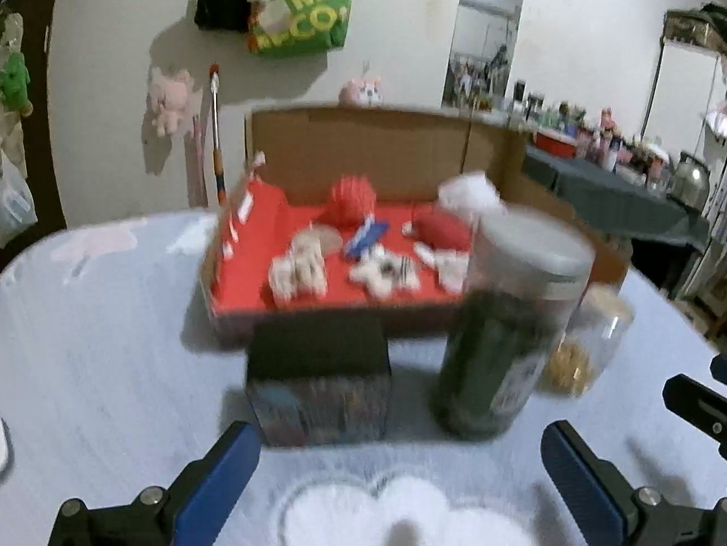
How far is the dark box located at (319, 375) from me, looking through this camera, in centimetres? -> 13.3 cm, roughly.
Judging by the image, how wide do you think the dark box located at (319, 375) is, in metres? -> Best guess: 0.059 m.
